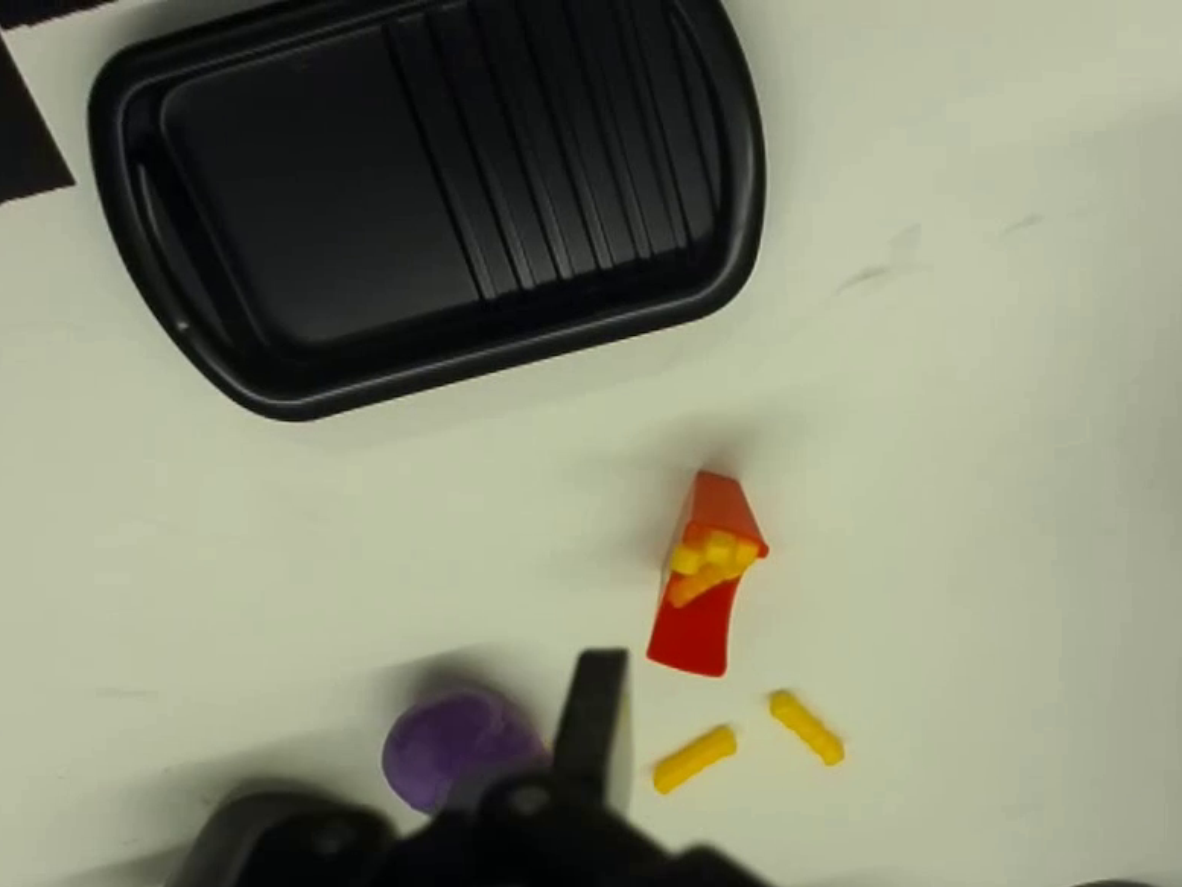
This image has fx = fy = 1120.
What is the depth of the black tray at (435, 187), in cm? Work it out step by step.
Physical span ≈ 26.1 cm
Edges: (122, 256), (754, 91)
Span in pixels = sqrt((754 - 122)^2 + (256 - 91)^2) = 653 px
Distance = focal length * physical span / span in pixels = 1120 * 26.1 / 653 = 44.8 cm
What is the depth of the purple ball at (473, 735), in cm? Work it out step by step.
Physical span ≈ 7.3 cm
Edges: (385, 776), (522, 714)
Span in pixels = sqrt((522 - 385)^2 + (776 - 714)^2) = 150 px
Distance = focal length * physical span / span in pixels = 1120 * 7.3 / 150 = 54.5 cm
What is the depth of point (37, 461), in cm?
51.9
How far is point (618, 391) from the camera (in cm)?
51.0
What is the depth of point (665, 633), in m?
0.512
